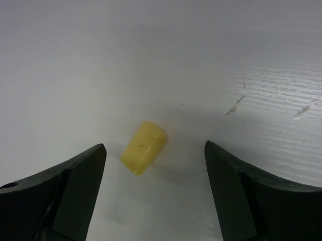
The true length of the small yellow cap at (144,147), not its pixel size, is 4.1 cm.
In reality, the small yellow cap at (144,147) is 2.5 cm wide.
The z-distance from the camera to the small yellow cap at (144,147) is 15.5 cm.
